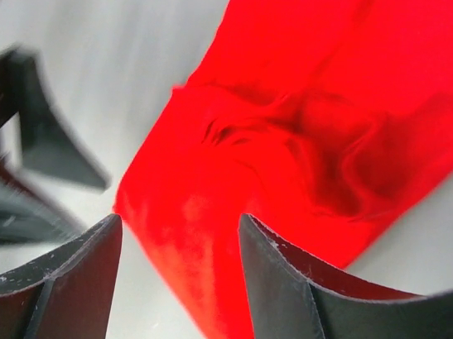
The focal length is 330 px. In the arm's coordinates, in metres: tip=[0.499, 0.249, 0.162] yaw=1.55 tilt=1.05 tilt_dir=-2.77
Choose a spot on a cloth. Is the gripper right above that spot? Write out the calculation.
Cloth: at (310, 123)
Where the gripper would land: (268, 209)
Gap right in the picture: about 0.032 m
Gap up in the picture: about 0.063 m
Picture right, in the arm's axes = (cos(yaw), sin(yaw)) = (cos(1.55), sin(1.55)) = (0.021, 1.000)
Picture up, in the arm's axes = (-sin(yaw), cos(yaw)) = (-1.000, 0.021)
Move = gap right * picture right + gap up * picture up = 0.032 * (0.021, 1.000) + 0.063 * (-1.000, 0.021) = (-0.062, 0.033) m
New position = tip + move = (0.499, 0.249) + (-0.062, 0.033) = (0.437, 0.282) m
Distance to move = sqrt((-0.062)^2 + 0.033^2) = 0.070 m
Lined up (within 0.02 m)? 0.070 >= 0.02, so no
